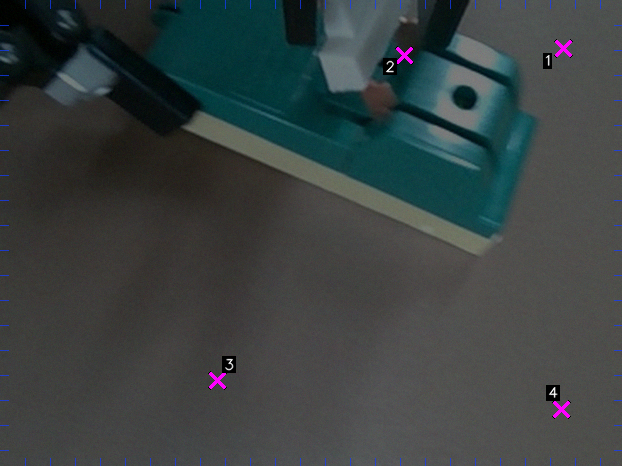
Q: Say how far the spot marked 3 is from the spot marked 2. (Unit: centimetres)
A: They're about 11.0 centimeters apart.
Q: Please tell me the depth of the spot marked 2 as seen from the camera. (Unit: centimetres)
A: The depth is 19.1 centimeters.
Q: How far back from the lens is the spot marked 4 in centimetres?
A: About 20.4 centimeters.
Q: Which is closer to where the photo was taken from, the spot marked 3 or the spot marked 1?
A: I'd say the spot marked 3.
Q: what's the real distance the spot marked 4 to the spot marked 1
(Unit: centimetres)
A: Somewhere around 13.2 centimeters.
